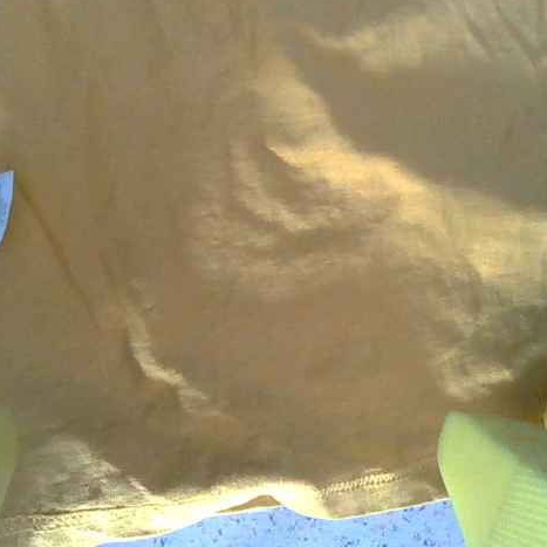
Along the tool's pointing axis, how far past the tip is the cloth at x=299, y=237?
12.4 centimetres
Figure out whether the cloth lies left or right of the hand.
right
